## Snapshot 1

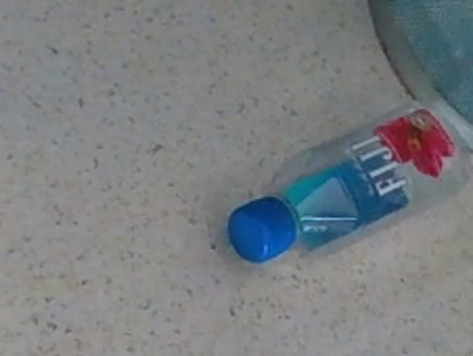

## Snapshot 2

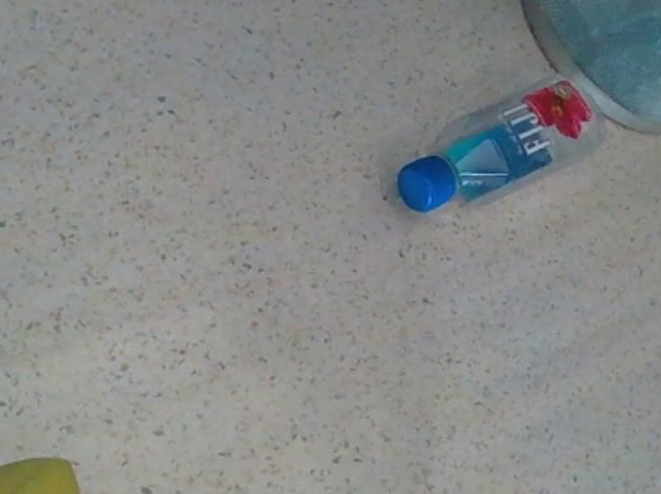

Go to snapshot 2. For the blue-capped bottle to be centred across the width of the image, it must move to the left.
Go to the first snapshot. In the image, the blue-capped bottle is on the right.
